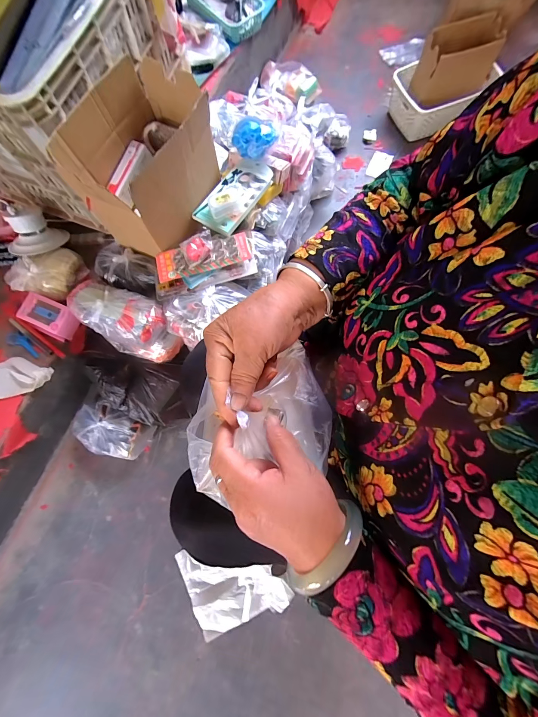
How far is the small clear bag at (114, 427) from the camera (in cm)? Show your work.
Endpoints: (75, 415), (147, 447)
Actual size ~ 19.9 cm
Apparent size = sqrt((147 - 75)**2 + (447 - 415)**2) = 79 px
Focal length ~ 290 px
Distance from the camera = focal length * actual size / apparent size = 290 * 19.9 / 79 = 73.1 cm
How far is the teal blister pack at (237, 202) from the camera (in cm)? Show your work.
Endpoints: (264, 162), (208, 228)
Actual size ~ 17.7 cm
Apparent size = sqrt((264 - 208)**2 + (228 - 162)**2) = 87 px
Distance from the camera = focal length * actual size / apparent size = 290 * 17.7 / 87 = 59.0 cm
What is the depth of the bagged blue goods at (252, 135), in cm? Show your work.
Endpoints: (231, 138), (277, 138)
Actual size ~ 9.5 cm
Apparent size = 277 - 231 = 46 px
Distance from the camera = focal length * actual size / apparent size = 290 * 9.5 / 46 = 59.9 cm
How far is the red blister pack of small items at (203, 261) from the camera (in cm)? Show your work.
Endpoints: (156, 265), (251, 242)
Actual size ~ 18.5 cm
Apparent size = sqrt((251 - 156)**2 + (265 - 242)**2) = 98 px
Distance from the camera = focal length * actual size / apparent size = 290 * 18.5 / 98 = 54.7 cm
